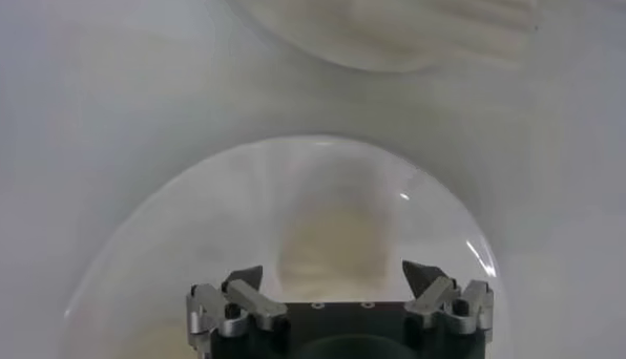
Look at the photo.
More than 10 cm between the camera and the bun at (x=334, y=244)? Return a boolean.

true

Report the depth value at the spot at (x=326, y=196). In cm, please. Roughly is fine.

Roughly 25 cm.

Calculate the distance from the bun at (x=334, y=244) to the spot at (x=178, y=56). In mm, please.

Straight line: 170 mm.

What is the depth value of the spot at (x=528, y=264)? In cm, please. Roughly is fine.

I'd estimate 29 cm.

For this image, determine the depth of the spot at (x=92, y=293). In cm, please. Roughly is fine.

Approximately 20 cm.

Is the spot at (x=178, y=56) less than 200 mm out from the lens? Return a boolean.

false

